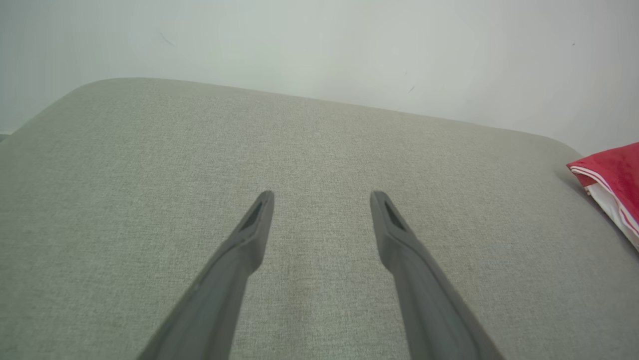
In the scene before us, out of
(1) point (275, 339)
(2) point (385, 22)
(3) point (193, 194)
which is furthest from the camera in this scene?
(2) point (385, 22)

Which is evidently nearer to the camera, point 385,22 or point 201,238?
point 201,238

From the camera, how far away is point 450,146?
375 mm

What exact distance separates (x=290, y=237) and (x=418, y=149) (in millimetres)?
232

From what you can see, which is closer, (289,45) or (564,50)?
(289,45)

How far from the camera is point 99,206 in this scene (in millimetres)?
197

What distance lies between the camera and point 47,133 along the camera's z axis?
0.851 feet

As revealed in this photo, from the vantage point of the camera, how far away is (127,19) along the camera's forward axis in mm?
454

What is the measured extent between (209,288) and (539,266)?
323 mm

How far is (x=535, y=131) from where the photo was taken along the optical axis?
0.737 m

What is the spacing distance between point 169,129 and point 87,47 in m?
0.418

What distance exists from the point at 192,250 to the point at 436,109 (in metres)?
0.672

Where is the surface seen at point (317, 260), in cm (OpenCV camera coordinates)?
(-0.1, 7.2, 19.9)

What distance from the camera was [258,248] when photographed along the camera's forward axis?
8.5cm

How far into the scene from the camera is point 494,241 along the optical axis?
250 millimetres

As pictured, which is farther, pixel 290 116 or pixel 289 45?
pixel 289 45

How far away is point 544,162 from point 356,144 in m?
0.370

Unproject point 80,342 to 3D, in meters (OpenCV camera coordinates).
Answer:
(-0.146, 0.104, 0.138)

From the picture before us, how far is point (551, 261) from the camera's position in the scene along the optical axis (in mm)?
251

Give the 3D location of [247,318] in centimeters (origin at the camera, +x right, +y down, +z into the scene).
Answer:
(-4.8, 9.9, 16.4)

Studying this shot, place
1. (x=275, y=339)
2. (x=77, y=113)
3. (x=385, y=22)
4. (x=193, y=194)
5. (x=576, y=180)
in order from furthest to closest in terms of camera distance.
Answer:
(x=385, y=22)
(x=576, y=180)
(x=77, y=113)
(x=193, y=194)
(x=275, y=339)

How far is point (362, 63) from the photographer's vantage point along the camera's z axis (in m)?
0.554

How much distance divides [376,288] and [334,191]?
99mm
